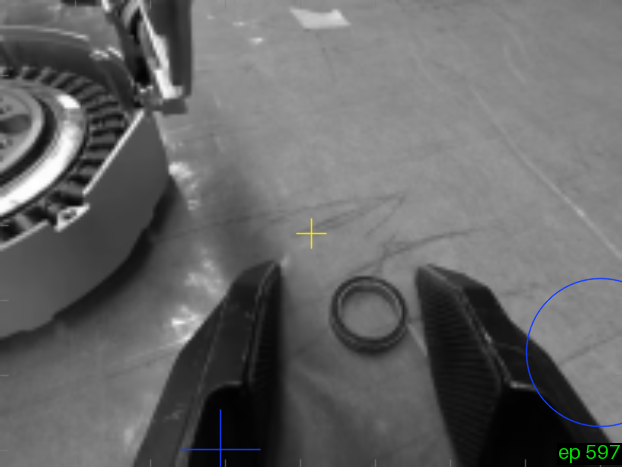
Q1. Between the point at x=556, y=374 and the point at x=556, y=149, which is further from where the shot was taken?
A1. the point at x=556, y=149

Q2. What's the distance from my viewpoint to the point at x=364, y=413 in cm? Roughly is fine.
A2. 9 cm

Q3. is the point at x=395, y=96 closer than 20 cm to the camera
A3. yes

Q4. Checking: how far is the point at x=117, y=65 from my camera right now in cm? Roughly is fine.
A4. 12 cm

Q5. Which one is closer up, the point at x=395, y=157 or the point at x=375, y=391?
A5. the point at x=375, y=391

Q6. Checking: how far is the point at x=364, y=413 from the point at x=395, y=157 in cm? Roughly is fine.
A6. 9 cm

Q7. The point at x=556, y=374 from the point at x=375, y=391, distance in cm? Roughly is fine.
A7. 4 cm

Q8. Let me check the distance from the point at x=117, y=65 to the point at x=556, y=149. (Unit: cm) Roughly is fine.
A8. 16 cm

